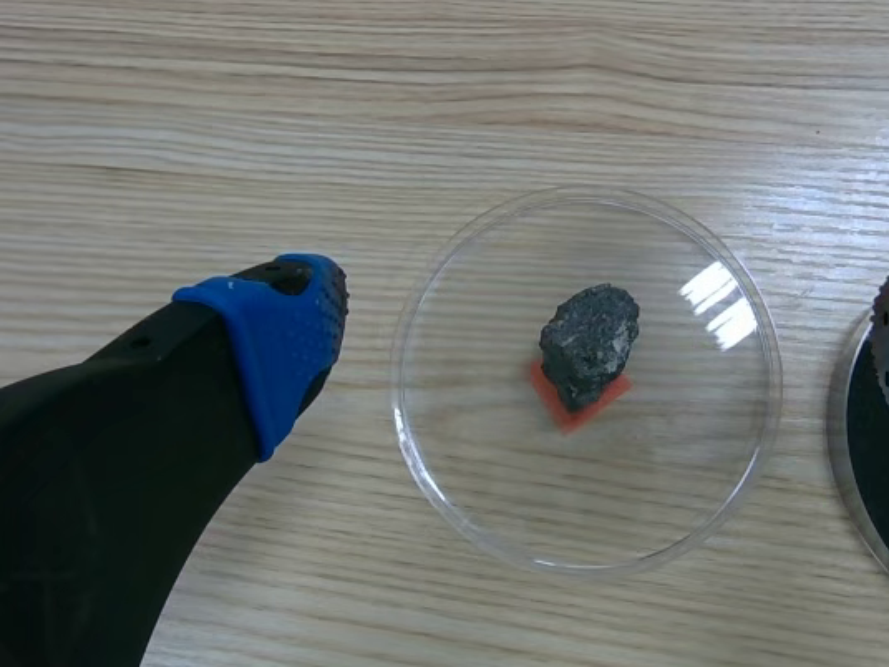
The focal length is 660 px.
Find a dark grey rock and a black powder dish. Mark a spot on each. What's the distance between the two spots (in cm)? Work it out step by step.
Dark grey rock: at (589, 344), depth: about 15.0 cm
Black powder dish: at (845, 452), depth: about 15.4 cm
Gap in the image plane: about 6.7 cm
Depth gap = 15.4 - 15.0 = 0.4 cm
Total distance = sqrt(gap in the image plane^2 + depth gap^2) = sqrt(6.7^2 + 0.4^2) = 6.7 cm
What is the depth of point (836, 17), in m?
0.185
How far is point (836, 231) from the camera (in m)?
0.169
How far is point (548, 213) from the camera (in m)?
0.176
